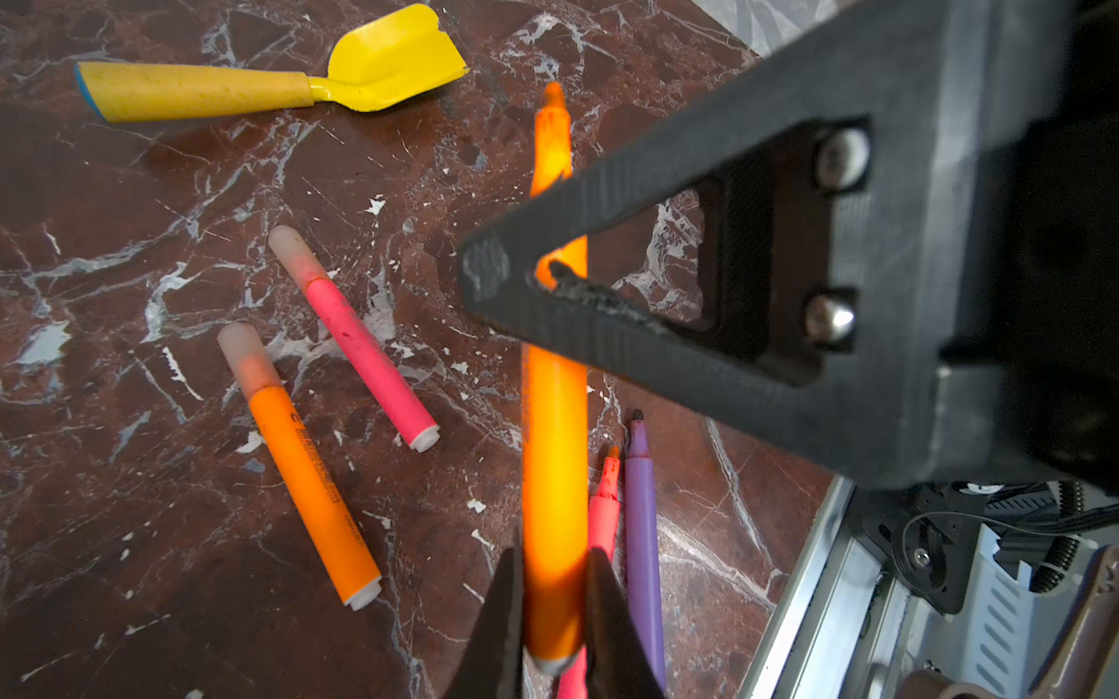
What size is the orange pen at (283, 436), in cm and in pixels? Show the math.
Actual span ≈ 13.4 cm
Endpoints: (226, 325), (369, 602)
Span in the image = √((369 - 226)² + (602 - 325)²) = 312 px
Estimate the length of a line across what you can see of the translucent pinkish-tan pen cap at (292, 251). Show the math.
Actual span ≈ 3.5 cm
Endpoints: (275, 228), (313, 280)
Span in the image = √((313 - 275)² + (280 - 228)²) = 64 px
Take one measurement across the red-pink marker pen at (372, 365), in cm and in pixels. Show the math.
Actual span ≈ 13.6 cm
Endpoints: (274, 229), (431, 446)
Span in the image = √((431 - 274)² + (446 - 229)²) = 268 px
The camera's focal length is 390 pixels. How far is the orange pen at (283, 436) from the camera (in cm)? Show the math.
Distance = focal length × actual span / span in the image = 390 × 13.4 / 312 = 16.8 cm
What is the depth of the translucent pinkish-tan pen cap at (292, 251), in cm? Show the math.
Distance = focal length × actual span / span in the image = 390 × 3.5 / 64 = 21.3 cm
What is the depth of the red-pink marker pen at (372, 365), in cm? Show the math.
Distance = focal length × actual span / span in the image = 390 × 13.6 / 268 = 19.8 cm
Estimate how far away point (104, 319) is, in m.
0.186
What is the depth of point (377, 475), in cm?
18.8
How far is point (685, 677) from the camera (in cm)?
18.5
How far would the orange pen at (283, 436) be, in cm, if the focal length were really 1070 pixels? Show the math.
Distance = focal length × actual span / span in the image = 1070 × 13.4 / 312 = 46.0 cm
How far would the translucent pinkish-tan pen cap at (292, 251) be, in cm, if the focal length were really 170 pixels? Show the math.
Distance = focal length × actual span / span in the image = 170 × 3.5 / 64 = 9.3 cm
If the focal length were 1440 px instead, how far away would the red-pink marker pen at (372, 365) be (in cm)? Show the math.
Distance = focal length × actual span / span in the image = 1440 × 13.6 / 268 = 73.1 cm
